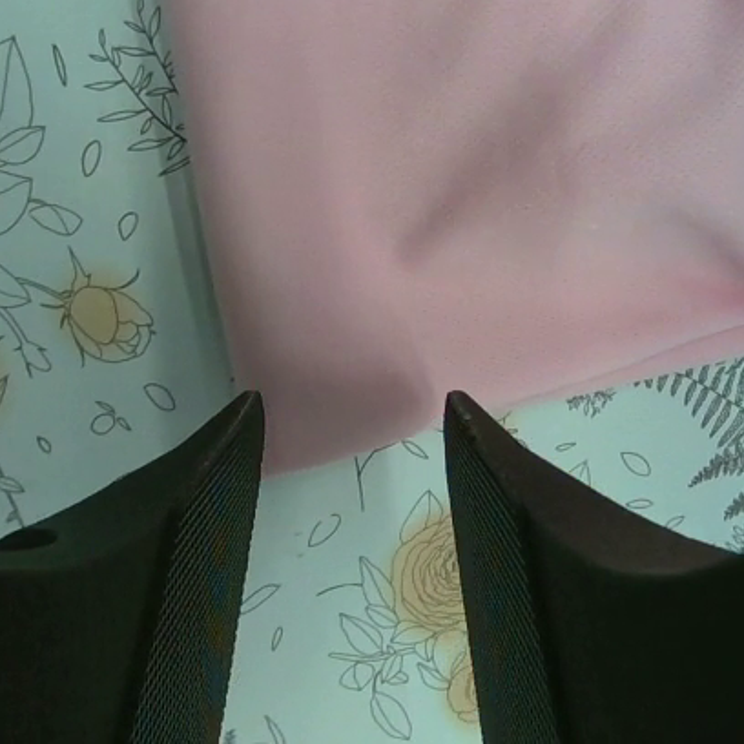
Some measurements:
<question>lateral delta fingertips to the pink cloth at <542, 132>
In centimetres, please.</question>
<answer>It's 4.2 centimetres to the right.</answer>
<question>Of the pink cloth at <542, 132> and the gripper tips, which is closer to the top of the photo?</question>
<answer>The pink cloth at <542, 132> is nearer the top of the photo than the gripper tips.</answer>
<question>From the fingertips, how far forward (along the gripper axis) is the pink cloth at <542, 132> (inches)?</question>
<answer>Close to 2.0 inches.</answer>
